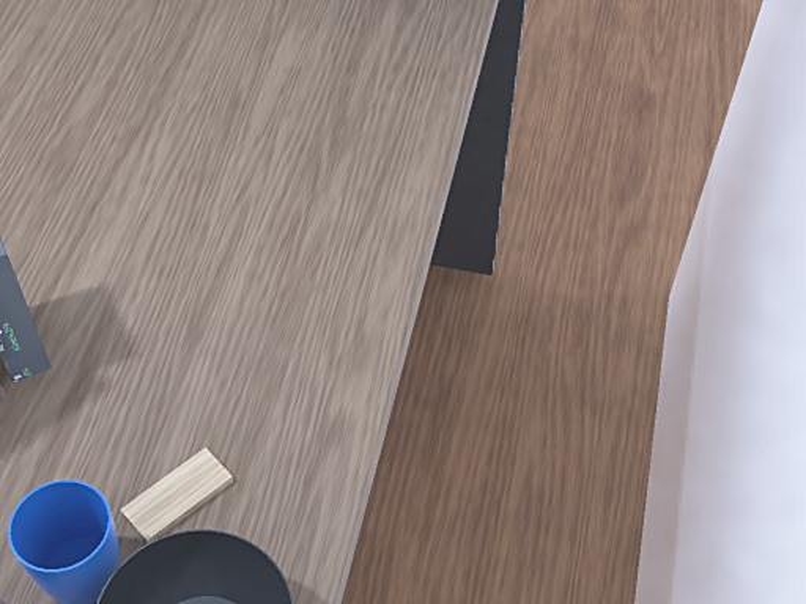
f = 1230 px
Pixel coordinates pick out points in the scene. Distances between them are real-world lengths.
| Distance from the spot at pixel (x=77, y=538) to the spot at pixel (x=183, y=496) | 0.068 m |
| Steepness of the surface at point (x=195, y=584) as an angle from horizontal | 51° |
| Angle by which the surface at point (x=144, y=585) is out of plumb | 30° |
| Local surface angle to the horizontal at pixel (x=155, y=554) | 75° |
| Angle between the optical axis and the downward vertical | 36° |
